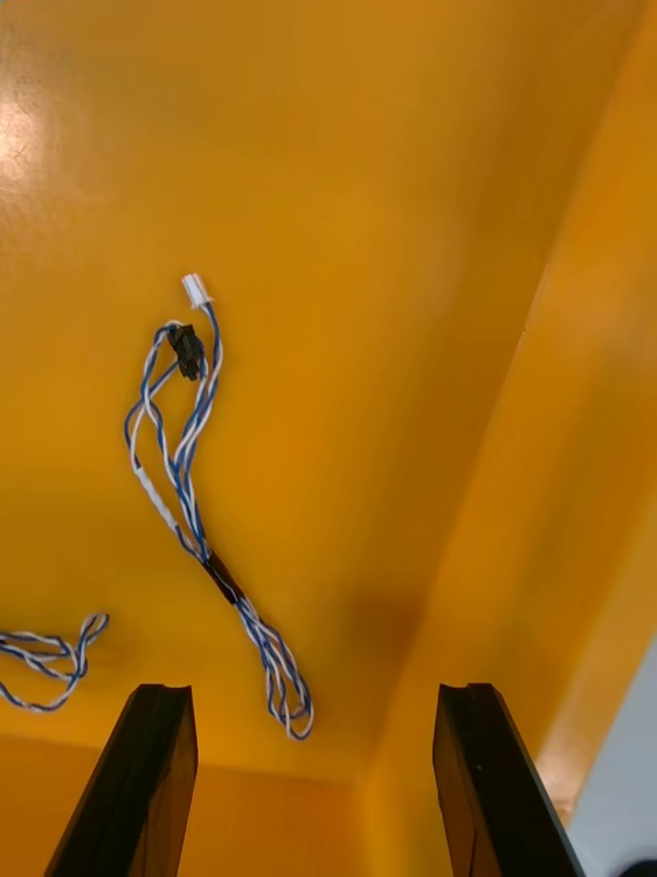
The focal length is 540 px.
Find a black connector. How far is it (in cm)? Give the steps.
Location: (188, 351)
Opposite edges: (179, 326), (198, 376)
Apparent size = sqrt((198 - 179)^2 + (376 - 326)^2) = 53 px
Real size: about 1.4 cm
Depth = focal length * real size / apparent size = 540 * 1.4 / 53 = 14.3 cm
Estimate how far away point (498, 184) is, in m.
0.147
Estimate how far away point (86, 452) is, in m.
0.157
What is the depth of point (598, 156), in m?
0.143
